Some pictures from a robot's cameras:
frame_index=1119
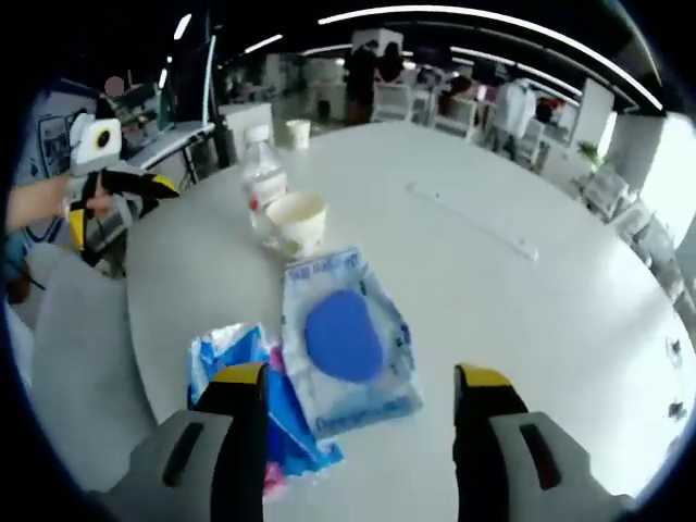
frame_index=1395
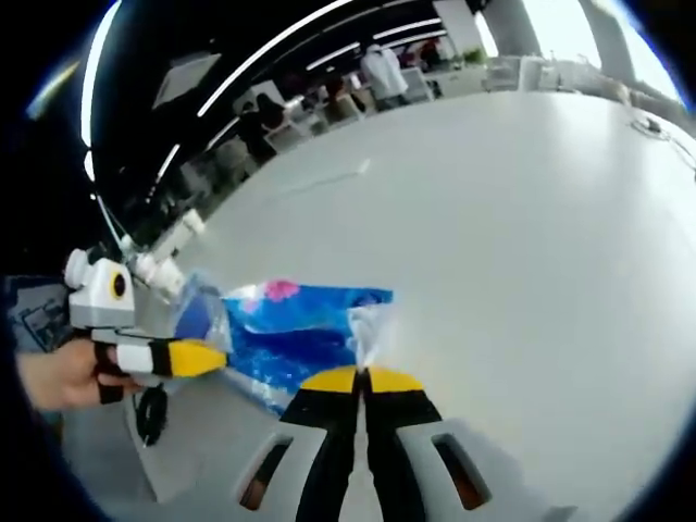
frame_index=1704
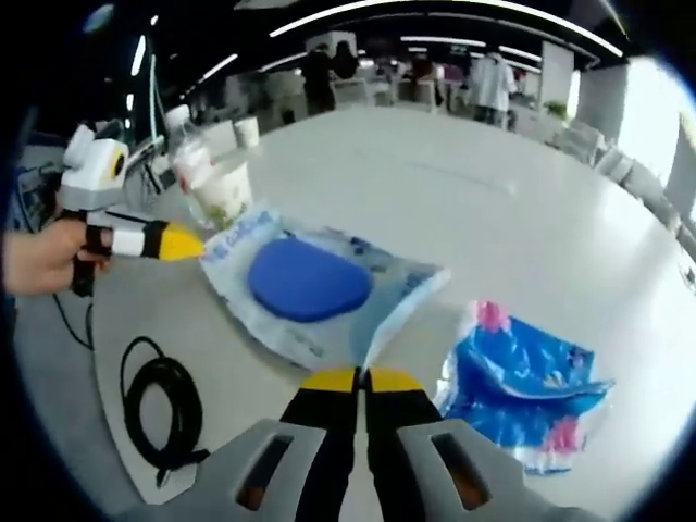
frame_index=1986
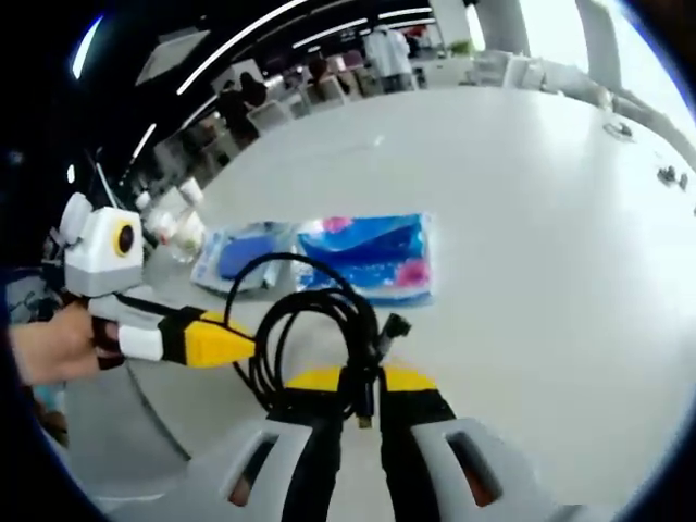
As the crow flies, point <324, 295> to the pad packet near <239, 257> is 20.3 centimetres.
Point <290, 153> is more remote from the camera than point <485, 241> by 36.6 centimetres.
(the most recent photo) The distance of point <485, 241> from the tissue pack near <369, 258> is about 11.8 centimetres.
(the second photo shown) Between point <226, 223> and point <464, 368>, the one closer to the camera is point <464, 368>.
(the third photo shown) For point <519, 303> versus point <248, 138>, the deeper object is point <248, 138>.
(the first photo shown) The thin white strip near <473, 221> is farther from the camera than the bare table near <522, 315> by 13.9 centimetres.
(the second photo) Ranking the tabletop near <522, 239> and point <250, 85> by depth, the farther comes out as point <250, 85>.
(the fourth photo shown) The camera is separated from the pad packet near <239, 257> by 30.0 centimetres.
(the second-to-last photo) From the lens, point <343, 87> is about 207.5 centimetres away.
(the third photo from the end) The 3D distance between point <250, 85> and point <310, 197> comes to 501.1 centimetres.
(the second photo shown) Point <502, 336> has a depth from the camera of 11.0 centimetres.
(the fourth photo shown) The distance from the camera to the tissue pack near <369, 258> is 21.9 centimetres.
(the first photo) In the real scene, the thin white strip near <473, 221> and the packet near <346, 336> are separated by 32.8 centimetres, point to point.
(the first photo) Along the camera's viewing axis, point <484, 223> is 39.6 centimetres out.
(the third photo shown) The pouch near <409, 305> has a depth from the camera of 14.5 centimetres.
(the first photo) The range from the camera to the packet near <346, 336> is 22.9 centimetres.
